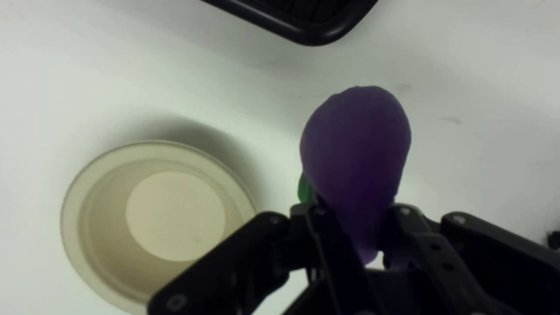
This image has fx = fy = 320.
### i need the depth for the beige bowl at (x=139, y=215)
About 29.3 cm.

